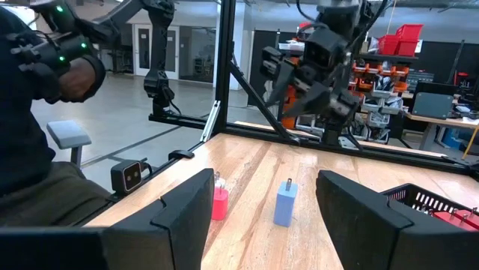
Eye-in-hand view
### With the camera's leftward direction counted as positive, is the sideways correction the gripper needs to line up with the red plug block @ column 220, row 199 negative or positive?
positive

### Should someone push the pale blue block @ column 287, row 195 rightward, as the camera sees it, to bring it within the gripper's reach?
no

